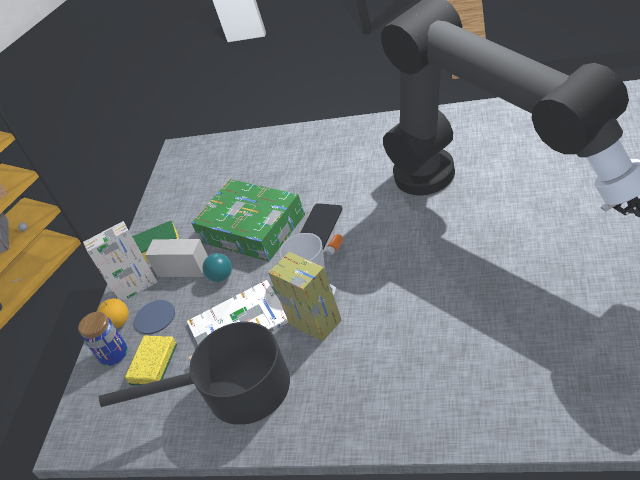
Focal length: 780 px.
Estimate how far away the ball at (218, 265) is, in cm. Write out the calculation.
Actual size: about 6.2 cm
Endpoints: (207, 278), (227, 257)
Apparent size = sqrt((227 - 207)^2 + (278 - 257)^2) = 29 px
Distance = focal length * actual size / apparent size = 780 * 6.2 / 29 = 166.8 cm
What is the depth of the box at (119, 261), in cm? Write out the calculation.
Actual size: about 9.1 cm
Endpoints: (101, 272), (139, 251)
Apparent size = sqrt((139 - 101)^2 + (272 - 251)^2) = 43 px
Distance = focal length * actual size / apparent size = 780 * 9.1 / 43 = 165.1 cm
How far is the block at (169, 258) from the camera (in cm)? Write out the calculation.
Actual size: about 12.9 cm
Endpoints: (147, 258), (205, 258)
Apparent size = 205 - 147 = 58 px
Distance = focal length * actual size / apparent size = 780 * 12.9 / 58 = 173.5 cm
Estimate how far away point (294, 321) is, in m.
1.559
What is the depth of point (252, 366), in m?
1.528
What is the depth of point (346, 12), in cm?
379.0
